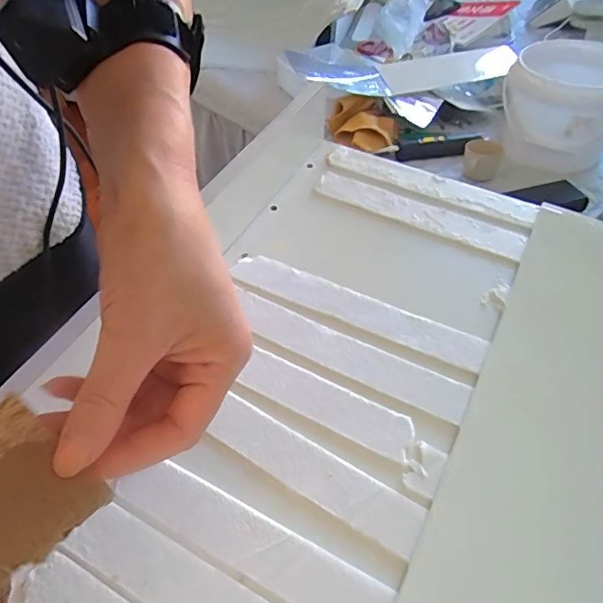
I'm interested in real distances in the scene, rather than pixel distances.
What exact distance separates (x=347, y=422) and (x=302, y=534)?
6.9 cm

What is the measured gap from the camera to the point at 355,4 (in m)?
1.043

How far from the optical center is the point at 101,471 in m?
0.191

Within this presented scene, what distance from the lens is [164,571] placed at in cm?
23.4

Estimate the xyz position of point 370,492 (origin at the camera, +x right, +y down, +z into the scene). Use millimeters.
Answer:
(37, 104, 266)

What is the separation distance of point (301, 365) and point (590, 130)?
797 mm

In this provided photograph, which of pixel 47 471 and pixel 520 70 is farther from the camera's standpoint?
pixel 520 70

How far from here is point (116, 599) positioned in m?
0.227

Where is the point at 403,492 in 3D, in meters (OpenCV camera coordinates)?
(0.055, 0.103, 0.265)

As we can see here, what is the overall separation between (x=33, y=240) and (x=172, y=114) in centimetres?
24.8

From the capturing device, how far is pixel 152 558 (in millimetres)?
238

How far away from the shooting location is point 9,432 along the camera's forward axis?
19.1 cm

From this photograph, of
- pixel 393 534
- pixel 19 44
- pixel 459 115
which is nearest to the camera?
pixel 19 44

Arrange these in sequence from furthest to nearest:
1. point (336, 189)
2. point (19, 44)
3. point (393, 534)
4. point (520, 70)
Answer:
1. point (520, 70)
2. point (336, 189)
3. point (393, 534)
4. point (19, 44)

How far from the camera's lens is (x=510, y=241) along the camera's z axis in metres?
0.386

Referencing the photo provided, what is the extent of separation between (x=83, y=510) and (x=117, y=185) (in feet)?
0.424

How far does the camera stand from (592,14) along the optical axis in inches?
50.49

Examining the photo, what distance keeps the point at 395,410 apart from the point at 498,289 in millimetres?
126

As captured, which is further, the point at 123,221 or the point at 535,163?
the point at 535,163

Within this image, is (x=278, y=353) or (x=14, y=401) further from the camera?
(x=278, y=353)

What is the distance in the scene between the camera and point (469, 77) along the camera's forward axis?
108.5 centimetres

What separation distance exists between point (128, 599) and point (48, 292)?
29.6 centimetres

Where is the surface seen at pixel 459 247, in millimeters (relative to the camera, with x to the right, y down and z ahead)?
(121, -41, 387)
